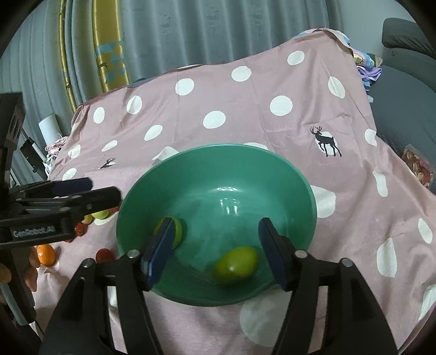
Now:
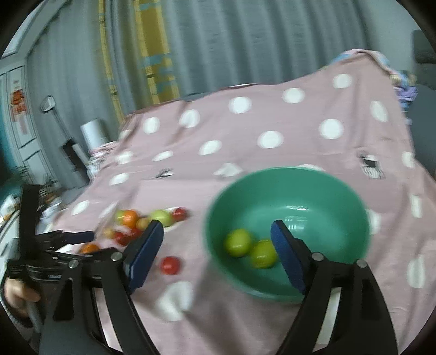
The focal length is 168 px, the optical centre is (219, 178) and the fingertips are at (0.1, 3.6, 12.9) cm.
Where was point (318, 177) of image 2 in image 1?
[256, 154]
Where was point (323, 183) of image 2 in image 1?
[262, 161]
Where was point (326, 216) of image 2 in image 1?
[265, 197]
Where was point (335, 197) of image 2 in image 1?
[276, 176]
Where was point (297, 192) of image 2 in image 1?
[232, 171]
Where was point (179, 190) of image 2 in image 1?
[117, 179]
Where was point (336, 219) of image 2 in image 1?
[277, 201]
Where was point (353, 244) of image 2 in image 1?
[296, 227]
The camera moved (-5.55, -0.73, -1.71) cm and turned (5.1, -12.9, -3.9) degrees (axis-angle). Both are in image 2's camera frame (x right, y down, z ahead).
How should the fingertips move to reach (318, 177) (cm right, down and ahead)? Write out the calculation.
Same point in image 1: (256, 154)
Lens distortion: too large to triangulate
Depth ≈ 22.4 cm
Right of the camera ≈ 15.2 cm
Down from the camera ≈ -0.1 cm
From the fingertips = (right, down, depth) − fingertips = (15.2, -0.1, 22.4) − (0.1, 3.6, 12.9) = (15.1, -3.7, 9.5) cm
If I closed now, would that point be between the fingertips? no
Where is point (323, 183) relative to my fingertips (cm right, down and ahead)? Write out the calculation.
Same point in image 1: (262, 161)
Lens distortion: too large to triangulate
Depth ≈ 21.8 cm
Right of the camera ≈ 15.8 cm
Down from the camera ≈ 0.8 cm
From the fingertips = (right, down, depth) − fingertips = (15.8, 0.8, 21.8) − (0.1, 3.6, 12.9) = (15.7, -2.8, 8.9) cm
If I closed now, would that point be between the fingertips? no
